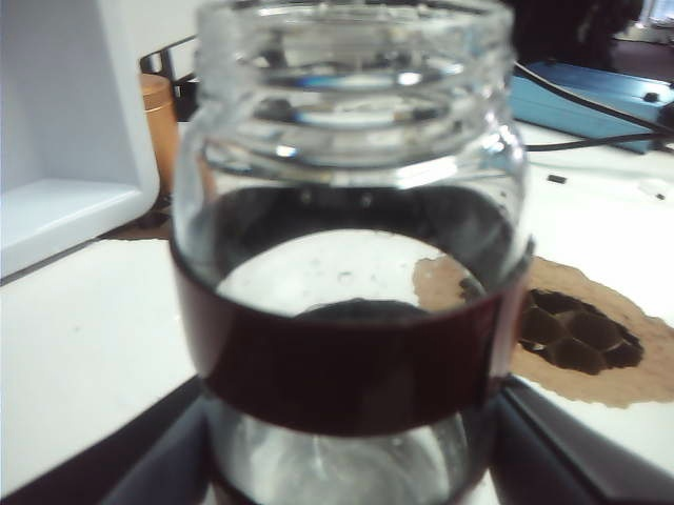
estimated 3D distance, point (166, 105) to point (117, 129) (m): 0.055
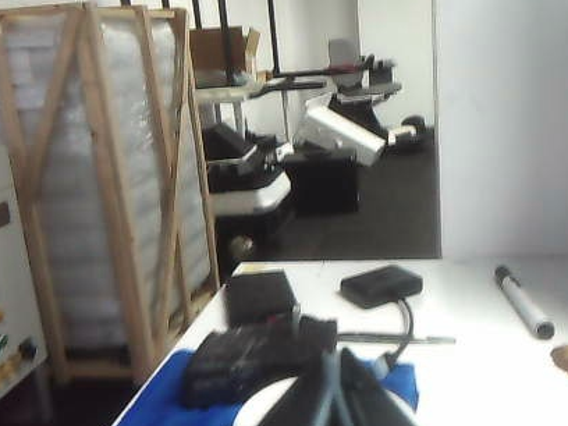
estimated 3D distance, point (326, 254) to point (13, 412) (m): 1.460
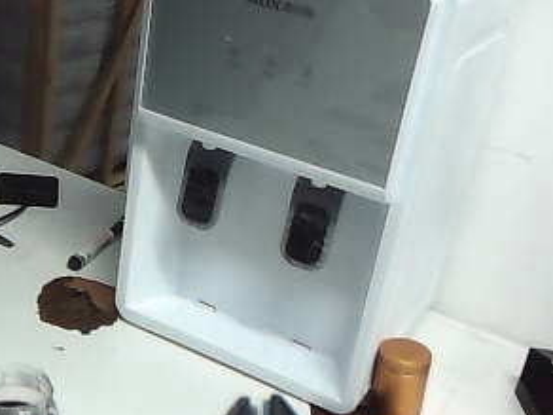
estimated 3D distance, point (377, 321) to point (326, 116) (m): 0.181
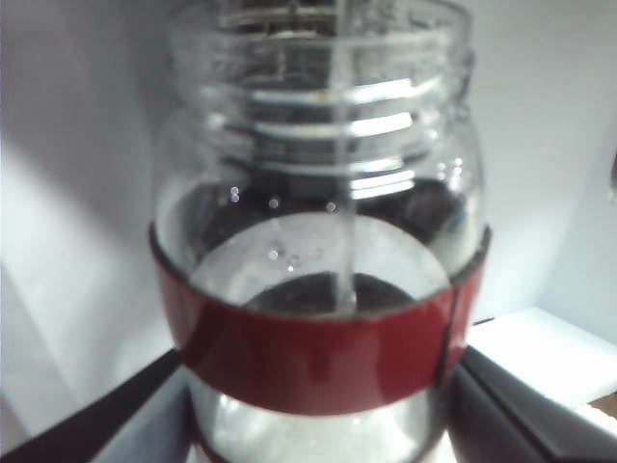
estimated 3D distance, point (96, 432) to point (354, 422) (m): 0.031
